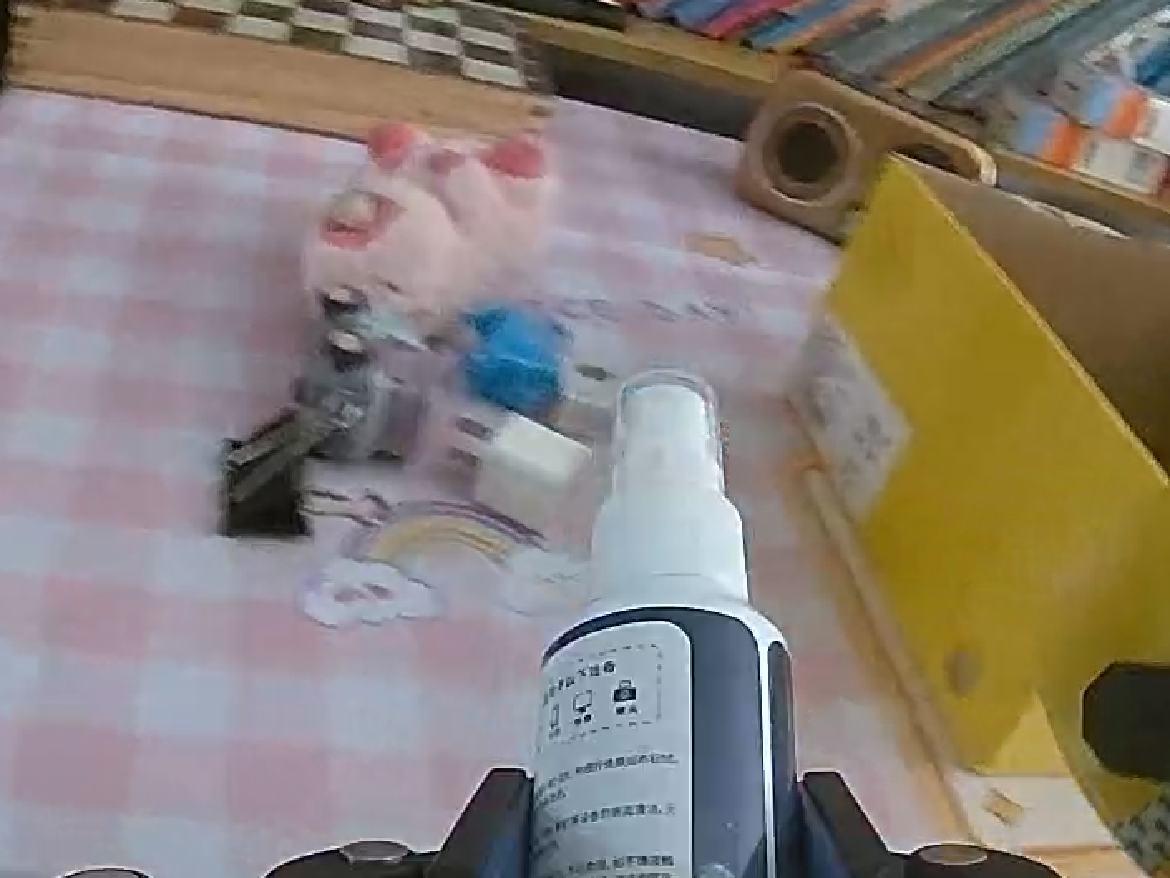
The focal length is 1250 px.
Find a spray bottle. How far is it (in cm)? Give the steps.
Position in the image: (663, 732)
Endpoints: (532, 766), (796, 755)
Size in pixels = √((796 − 532)² + (766 − 755)²) = 264 px
Actual size ≈ 2.8 cm
Depth = focal length × actual size / size in pixels = 1250 × 2.8 / 264 = 13.3 cm
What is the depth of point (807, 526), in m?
0.466
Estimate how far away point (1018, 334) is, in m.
0.388
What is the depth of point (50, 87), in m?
0.556
